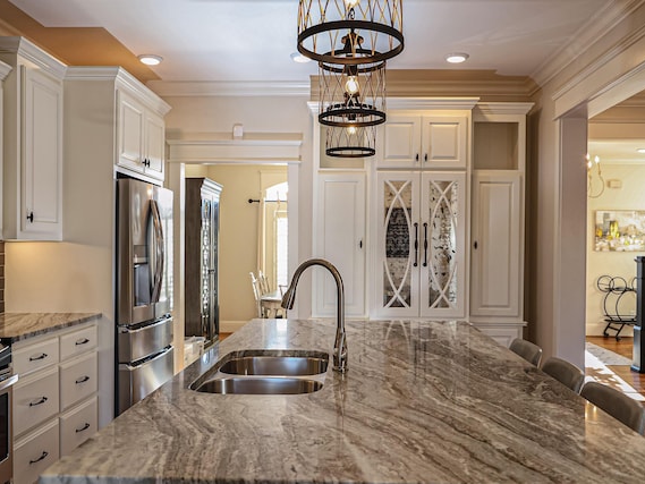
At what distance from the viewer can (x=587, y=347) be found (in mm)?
7459

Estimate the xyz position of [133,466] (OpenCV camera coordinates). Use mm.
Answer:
(-370, 438, 1104)

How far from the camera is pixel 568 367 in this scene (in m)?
2.14

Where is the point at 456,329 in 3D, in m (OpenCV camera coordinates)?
(0.69, 0.45, 2.93)

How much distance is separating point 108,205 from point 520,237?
306 centimetres

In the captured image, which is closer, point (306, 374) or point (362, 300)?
point (306, 374)

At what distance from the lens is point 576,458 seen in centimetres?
116

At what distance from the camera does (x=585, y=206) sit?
4057 millimetres

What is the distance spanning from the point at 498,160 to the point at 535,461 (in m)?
4.03

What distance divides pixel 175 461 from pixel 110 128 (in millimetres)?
2859

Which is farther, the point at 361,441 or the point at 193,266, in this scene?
the point at 193,266

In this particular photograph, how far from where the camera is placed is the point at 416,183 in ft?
14.4

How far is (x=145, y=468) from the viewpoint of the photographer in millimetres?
1096

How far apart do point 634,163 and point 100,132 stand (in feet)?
25.7

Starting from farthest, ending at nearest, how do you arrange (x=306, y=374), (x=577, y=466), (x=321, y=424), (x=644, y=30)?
(x=644, y=30), (x=306, y=374), (x=321, y=424), (x=577, y=466)

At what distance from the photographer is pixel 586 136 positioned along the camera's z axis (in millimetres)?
4057

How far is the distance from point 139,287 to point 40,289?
1.95 feet

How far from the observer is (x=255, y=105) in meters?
4.83

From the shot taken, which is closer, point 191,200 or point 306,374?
point 306,374

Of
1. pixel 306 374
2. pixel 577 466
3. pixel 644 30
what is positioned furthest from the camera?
pixel 644 30

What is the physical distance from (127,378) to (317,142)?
7.34ft

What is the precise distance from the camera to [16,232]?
9.99ft

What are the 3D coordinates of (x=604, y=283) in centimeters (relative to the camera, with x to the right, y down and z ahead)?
(425, 63, 849)
